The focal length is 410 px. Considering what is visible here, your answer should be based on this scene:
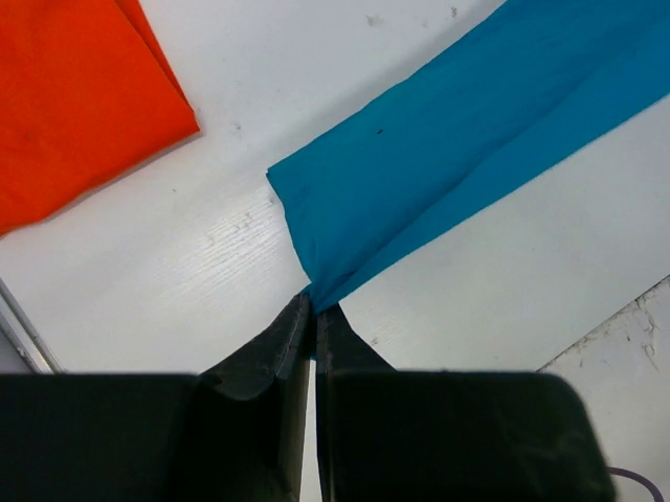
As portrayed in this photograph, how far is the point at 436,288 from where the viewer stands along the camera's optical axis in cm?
46.2

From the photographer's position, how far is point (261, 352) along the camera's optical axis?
9.0 cm

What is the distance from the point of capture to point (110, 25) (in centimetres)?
40.1

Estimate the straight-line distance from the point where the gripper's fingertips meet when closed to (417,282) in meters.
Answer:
0.327

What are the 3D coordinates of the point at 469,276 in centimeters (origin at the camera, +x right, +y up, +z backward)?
(15.8, -2.1, -46.6)

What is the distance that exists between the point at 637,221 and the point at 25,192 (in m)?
0.675

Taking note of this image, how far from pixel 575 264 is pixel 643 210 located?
10.9cm

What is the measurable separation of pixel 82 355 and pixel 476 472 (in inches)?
19.24

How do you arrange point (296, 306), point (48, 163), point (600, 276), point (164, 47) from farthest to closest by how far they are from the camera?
point (600, 276)
point (164, 47)
point (48, 163)
point (296, 306)

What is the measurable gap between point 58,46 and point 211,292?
28.5cm

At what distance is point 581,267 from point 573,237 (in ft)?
0.118

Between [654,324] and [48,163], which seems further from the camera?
[654,324]

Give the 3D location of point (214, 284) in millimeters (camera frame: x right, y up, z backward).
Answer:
(-125, -29, -439)

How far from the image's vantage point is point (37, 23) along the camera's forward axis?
0.395 metres

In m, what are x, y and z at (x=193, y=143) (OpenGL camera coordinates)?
(-0.147, 0.122, -0.437)

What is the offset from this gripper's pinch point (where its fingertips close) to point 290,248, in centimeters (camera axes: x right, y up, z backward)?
(-3.8, 2.7, -29.7)

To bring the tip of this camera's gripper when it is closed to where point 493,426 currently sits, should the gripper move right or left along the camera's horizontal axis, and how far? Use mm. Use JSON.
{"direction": "right", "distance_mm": 18}

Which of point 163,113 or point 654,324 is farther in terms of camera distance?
point 654,324

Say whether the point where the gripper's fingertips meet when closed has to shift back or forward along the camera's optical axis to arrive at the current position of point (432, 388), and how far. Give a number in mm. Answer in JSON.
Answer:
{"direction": "back", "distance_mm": 116}

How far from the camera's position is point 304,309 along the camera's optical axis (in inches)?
4.94

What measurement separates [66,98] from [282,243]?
256 mm

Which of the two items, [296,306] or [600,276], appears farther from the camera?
[600,276]

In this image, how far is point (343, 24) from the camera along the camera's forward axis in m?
0.452

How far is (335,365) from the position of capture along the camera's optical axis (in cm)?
8.3

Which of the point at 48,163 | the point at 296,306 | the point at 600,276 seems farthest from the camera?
the point at 600,276

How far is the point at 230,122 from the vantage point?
1.445 feet

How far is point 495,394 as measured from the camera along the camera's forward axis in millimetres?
33
